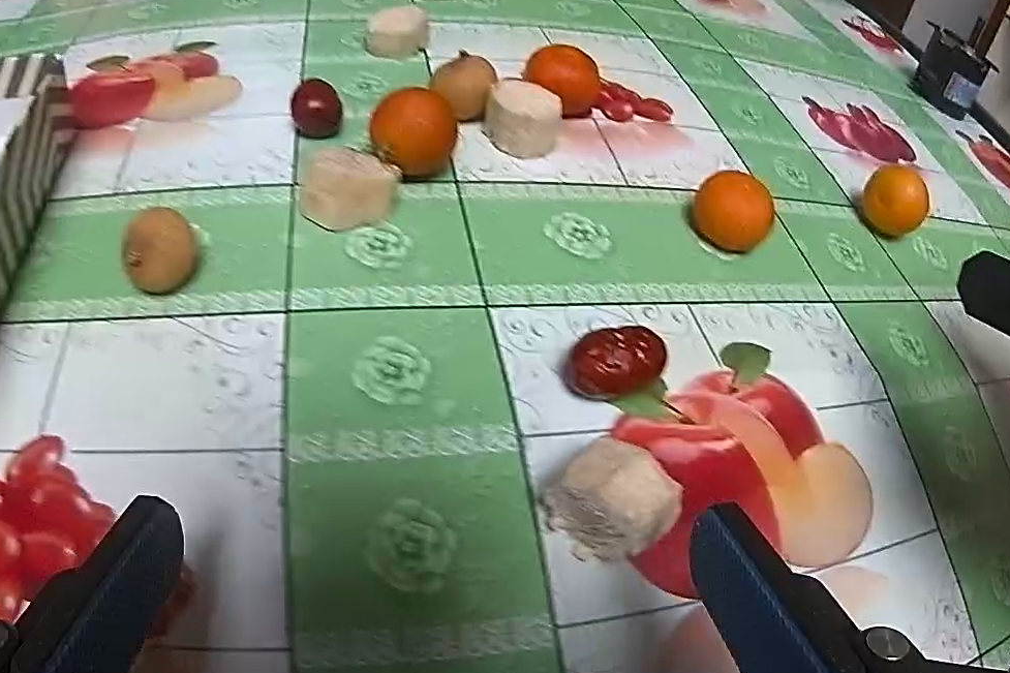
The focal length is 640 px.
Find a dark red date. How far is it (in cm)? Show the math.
Pixel: (617, 360)
Endpoints: (612, 328), (618, 396)
Size in pixels = sqrt((618 - 612)**2 + (396 - 328)**2) = 68 px
Physical size ~ 1.8 cm
Depth = focal length * physical size / size in pixels = 640 * 1.8 / 68 = 16.9 cm
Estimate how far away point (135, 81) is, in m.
0.260
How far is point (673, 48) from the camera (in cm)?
33.0
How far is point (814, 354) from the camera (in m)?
0.190
